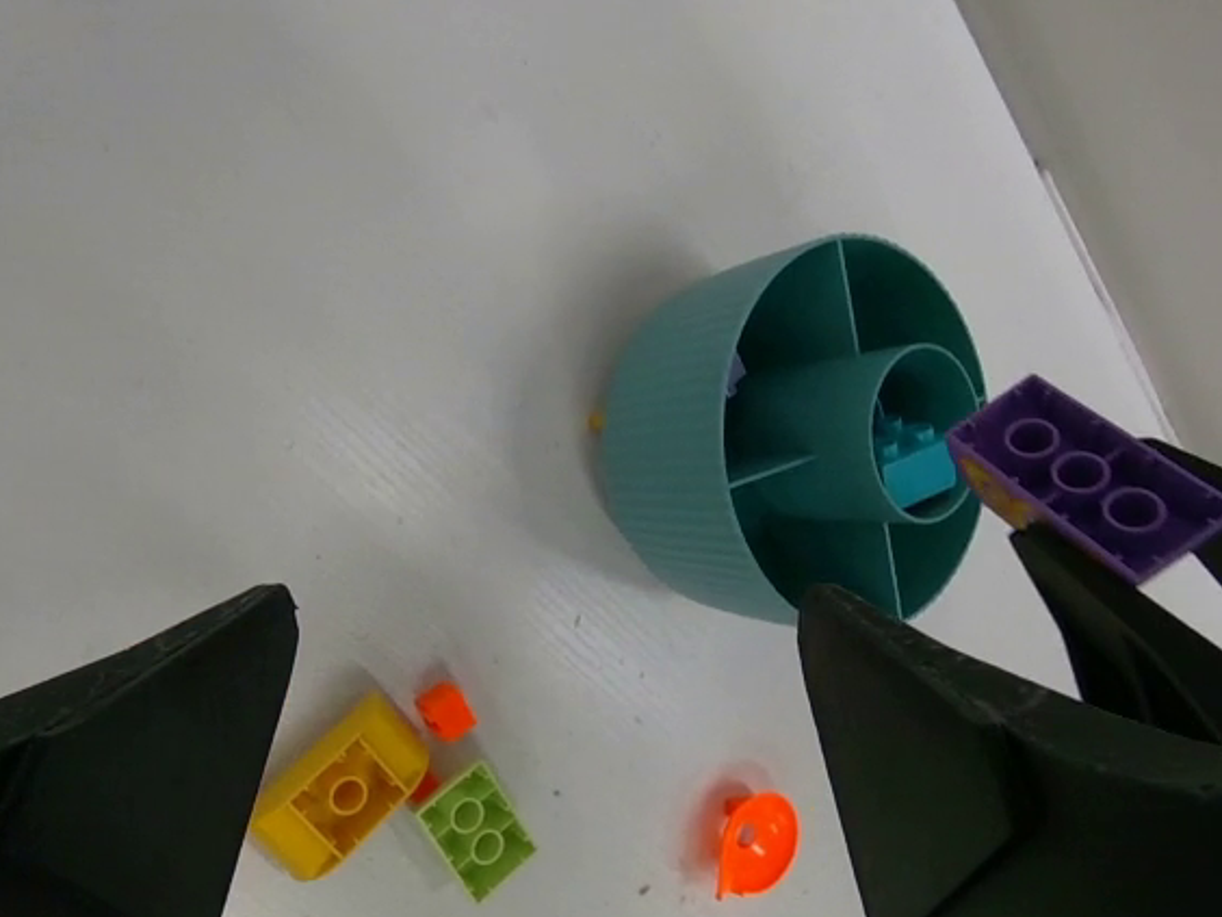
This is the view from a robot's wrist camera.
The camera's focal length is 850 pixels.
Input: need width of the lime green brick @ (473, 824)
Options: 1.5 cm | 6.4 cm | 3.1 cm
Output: 3.1 cm
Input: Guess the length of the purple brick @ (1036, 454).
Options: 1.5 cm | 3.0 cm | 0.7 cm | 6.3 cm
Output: 6.3 cm
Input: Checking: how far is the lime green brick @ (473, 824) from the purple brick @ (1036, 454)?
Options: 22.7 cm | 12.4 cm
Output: 22.7 cm
